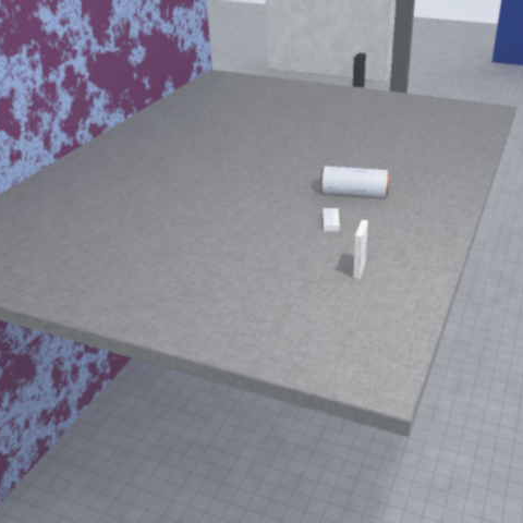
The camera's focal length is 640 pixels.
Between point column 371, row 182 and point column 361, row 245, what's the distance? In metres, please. 0.27
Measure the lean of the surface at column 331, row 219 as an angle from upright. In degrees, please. 89
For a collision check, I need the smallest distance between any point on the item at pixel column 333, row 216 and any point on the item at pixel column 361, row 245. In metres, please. 0.11
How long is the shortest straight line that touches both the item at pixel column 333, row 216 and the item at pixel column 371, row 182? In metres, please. 0.07
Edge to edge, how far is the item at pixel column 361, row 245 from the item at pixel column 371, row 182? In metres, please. 0.22
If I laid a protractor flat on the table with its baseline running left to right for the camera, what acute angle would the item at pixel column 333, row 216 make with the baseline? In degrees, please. 86
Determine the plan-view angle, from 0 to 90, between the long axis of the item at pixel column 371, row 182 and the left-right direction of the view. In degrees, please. 12
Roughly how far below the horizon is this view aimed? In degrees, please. 33
